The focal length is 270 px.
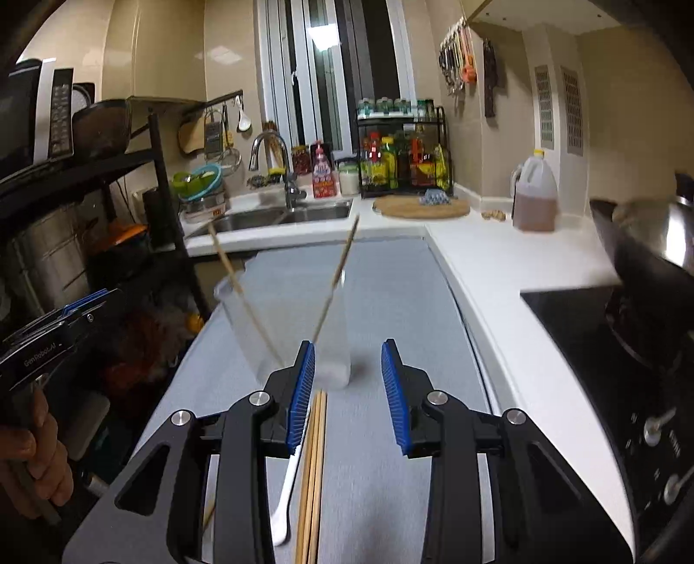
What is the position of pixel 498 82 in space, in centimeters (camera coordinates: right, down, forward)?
(48.2, -64.1, 55.8)

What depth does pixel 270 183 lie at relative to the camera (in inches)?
43.25

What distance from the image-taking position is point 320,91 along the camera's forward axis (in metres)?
1.10

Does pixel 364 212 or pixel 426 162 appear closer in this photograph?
pixel 364 212

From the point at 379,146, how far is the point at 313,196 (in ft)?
1.32

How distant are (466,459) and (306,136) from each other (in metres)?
1.45

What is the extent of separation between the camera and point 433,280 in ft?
1.76

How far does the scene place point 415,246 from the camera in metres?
0.69

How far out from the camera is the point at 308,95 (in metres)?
1.11

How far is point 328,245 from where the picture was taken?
77.3 cm

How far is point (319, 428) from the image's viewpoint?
28.1cm

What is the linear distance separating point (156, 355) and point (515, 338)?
975mm

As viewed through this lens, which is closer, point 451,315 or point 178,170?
point 451,315

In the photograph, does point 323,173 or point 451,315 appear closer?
point 451,315

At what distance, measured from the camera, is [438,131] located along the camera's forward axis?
3.360 ft

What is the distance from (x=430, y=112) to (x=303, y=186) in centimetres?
70.8

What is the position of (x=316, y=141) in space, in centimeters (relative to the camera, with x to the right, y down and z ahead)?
(-14.2, -66.7, 111.6)

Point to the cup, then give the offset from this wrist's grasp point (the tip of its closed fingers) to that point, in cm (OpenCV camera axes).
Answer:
(304, 330), offset (-5.0, 1.7, 17.4)

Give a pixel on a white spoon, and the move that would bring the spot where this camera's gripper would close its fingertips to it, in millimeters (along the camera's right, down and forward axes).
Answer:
(289,486), offset (-61, 174, 84)
